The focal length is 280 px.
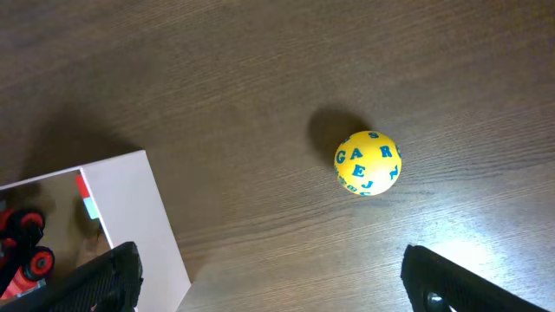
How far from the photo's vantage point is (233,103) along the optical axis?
324 millimetres

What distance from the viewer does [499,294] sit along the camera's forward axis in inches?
2.43

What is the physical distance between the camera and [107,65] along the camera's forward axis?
328mm

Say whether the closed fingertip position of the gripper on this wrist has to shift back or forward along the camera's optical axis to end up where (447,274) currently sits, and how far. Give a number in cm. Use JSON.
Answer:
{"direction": "back", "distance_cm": 2.2}

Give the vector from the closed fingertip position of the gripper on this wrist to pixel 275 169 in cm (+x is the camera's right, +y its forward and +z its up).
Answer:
(0.1, 23.8, 1.8)

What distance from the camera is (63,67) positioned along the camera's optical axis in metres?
0.33

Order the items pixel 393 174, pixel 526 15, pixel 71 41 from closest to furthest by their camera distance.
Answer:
1. pixel 393 174
2. pixel 526 15
3. pixel 71 41

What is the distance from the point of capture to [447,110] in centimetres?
31.0

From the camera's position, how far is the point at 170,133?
335 mm

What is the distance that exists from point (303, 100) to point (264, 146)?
6.8cm

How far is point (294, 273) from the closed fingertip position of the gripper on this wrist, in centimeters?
28.3

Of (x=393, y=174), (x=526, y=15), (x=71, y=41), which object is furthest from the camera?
(x=71, y=41)

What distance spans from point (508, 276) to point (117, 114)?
50.7 cm

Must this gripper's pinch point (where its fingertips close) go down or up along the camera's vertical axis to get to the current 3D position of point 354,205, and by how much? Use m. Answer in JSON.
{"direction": "down", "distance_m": 0.026}

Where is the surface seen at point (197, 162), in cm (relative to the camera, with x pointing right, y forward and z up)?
(-9.3, 33.8, -0.9)

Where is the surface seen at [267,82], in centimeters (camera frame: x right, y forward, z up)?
(-0.8, 31.9, 8.2)

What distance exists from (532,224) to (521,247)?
3.0 cm

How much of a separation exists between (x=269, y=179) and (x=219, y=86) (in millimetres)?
123

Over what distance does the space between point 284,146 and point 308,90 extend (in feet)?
0.23

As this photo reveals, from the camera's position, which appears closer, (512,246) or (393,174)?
(393,174)

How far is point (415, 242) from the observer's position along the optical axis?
335 mm

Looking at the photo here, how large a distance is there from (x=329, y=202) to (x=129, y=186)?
222mm

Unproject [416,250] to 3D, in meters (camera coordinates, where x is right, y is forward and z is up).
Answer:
(0.045, 0.089, -0.030)

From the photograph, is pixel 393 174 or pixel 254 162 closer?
pixel 393 174

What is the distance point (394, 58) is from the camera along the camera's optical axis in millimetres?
305

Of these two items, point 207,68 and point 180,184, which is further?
point 180,184

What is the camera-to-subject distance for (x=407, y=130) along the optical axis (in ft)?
1.04
